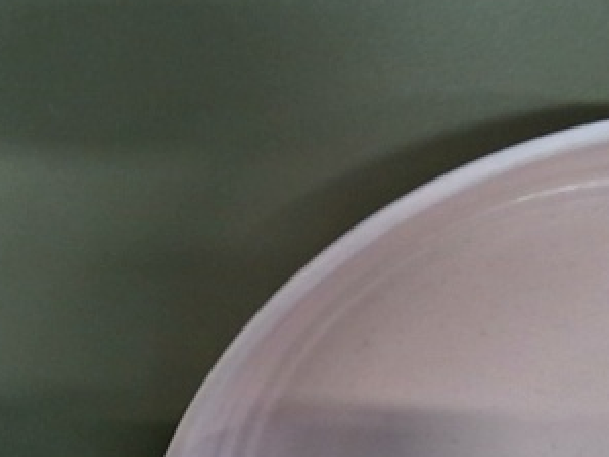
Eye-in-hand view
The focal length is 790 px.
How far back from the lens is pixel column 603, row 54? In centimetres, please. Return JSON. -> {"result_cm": 15.3}
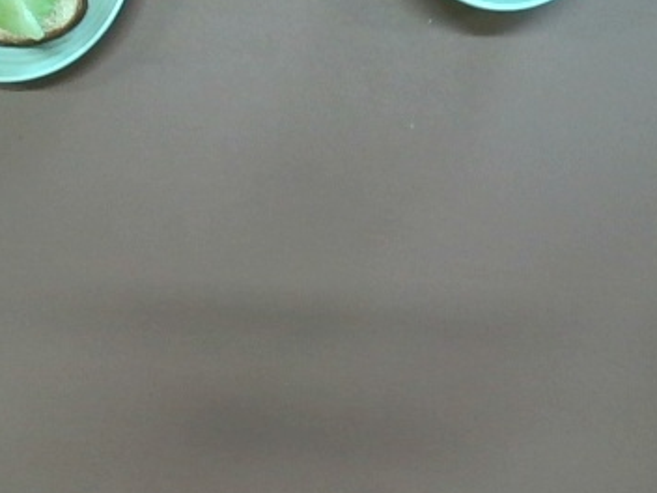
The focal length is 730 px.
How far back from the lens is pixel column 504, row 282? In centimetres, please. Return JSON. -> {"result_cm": 54.5}
